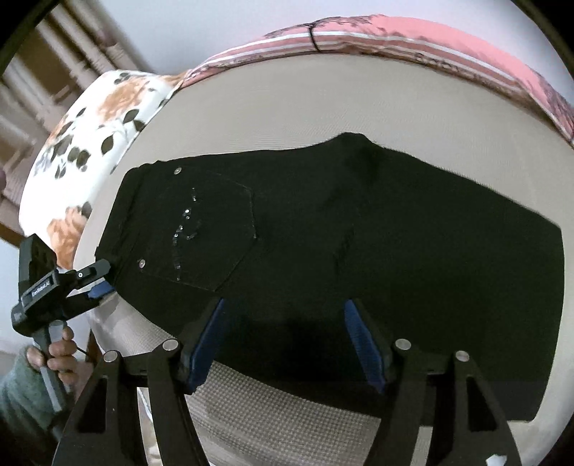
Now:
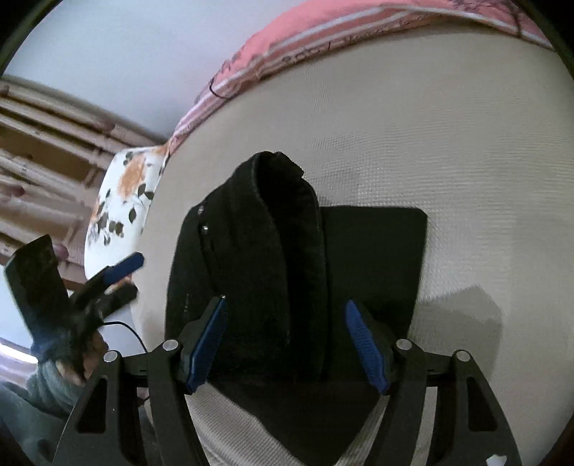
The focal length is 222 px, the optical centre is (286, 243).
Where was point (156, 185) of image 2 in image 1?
[152, 116]
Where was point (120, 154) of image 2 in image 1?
[113, 72]
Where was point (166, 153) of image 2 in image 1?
[178, 84]
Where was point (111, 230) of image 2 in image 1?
[71, 159]
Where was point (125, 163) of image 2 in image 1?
[116, 82]
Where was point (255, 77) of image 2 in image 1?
[372, 49]
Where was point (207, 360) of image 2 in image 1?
on the gripper
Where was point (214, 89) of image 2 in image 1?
[317, 33]
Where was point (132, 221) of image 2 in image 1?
[104, 152]
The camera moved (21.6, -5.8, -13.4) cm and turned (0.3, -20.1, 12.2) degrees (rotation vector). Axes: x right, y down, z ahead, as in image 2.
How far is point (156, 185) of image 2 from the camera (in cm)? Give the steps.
In image 1: (152, 116)
Lens distortion: too large to triangulate
Estimated depth ≈ 66.8 cm
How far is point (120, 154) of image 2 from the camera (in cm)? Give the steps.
In image 1: (113, 72)
Lens distortion: too large to triangulate
Estimated depth ≈ 72.1 cm
